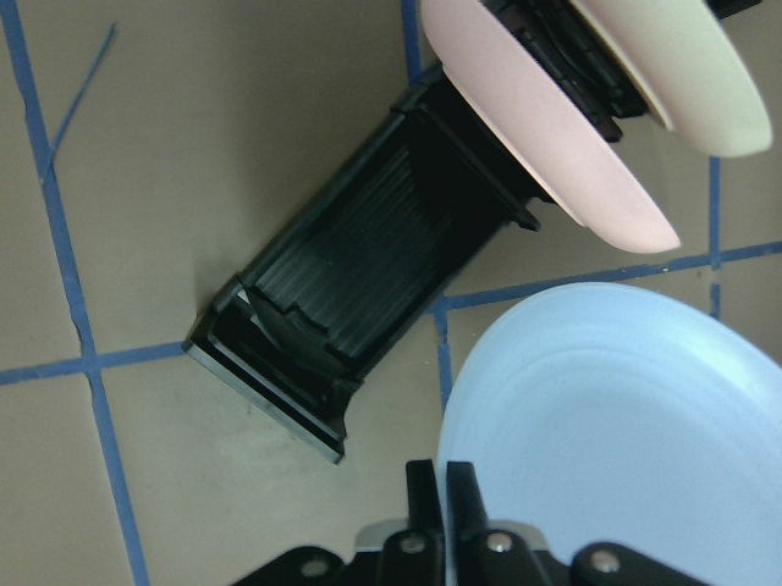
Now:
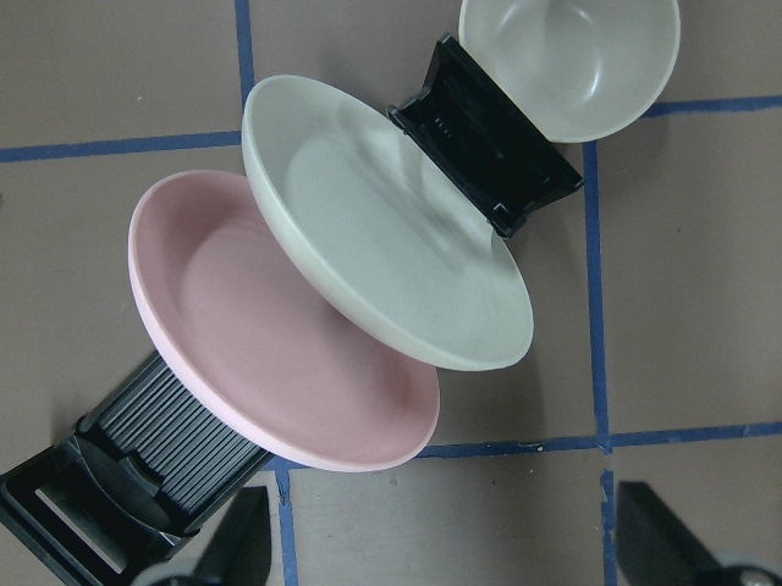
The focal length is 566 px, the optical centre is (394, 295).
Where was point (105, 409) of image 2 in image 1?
[263, 260]
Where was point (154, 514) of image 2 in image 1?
[329, 362]
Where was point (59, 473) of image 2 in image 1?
[236, 326]
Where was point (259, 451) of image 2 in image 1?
[422, 291]
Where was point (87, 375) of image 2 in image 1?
[231, 226]
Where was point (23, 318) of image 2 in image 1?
[149, 164]
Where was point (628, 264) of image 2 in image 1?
hidden
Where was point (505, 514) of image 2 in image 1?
hidden
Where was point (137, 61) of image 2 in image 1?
out of view
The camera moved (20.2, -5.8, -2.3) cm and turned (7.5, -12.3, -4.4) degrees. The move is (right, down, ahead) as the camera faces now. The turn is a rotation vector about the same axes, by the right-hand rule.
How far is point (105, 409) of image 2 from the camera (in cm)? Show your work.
Same point in image 1: (263, 260)
Lens distortion: small
Corrected for the turn = (263, 260) rotated by (-7.5, 12.3, 4.4) degrees = (387, 329)
Shift in x = 387 − 105 = 282 px
Pixels from centre = 387 − 394 = -7 px
Depth = (focal length × move right − pixels from centre × move ahead) / shift = (566 × 20.2 − (-7) × (-2.3)) / 282 = (11433.2 − 16.1) / 282 = 11417.1 / 282 = 40.5 cm
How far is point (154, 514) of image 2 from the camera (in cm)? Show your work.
Same point in image 1: (329, 362)
Lens distortion: small
Corrected for the turn = (329, 362) rotated by (-7.5, 12.3, 4.4) degrees = (443, 438)
Shift in x = 443 − 154 = 289 px
Pixels from centre = 443 − 394 = 49 px
Depth = (focal length × move right − pixels from centre × move ahead) / shift = (566 × 20.2 − 49 × (-2.3)) / 289 = (11433.2 − (-112.7)) / 289 = 11545.9 / 289 = 40.0 cm
